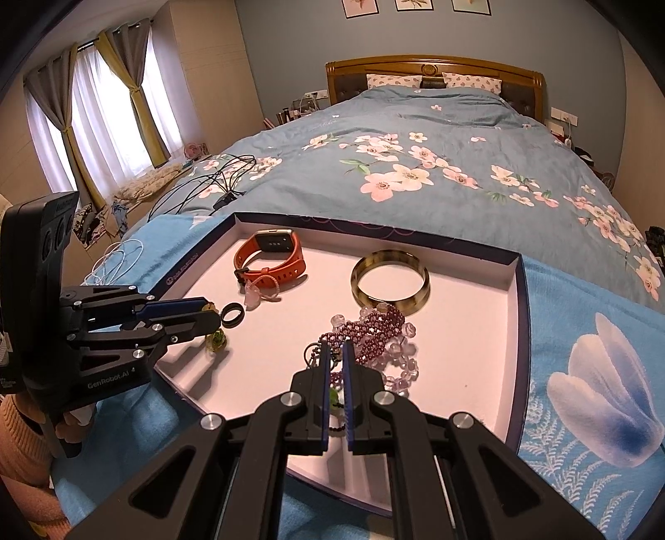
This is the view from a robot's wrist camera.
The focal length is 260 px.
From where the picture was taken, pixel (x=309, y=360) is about 16.5 centimeters away.
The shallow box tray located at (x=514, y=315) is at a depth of 14.6 centimeters.
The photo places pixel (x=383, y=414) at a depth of 6.7 centimeters.
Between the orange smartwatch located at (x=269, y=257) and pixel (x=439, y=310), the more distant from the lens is the orange smartwatch located at (x=269, y=257).
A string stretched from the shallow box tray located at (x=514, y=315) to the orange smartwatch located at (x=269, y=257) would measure 22.3 centimeters.
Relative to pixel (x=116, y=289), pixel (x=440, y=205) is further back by 23.4 centimeters.
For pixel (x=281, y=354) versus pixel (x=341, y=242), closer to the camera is pixel (x=281, y=354).
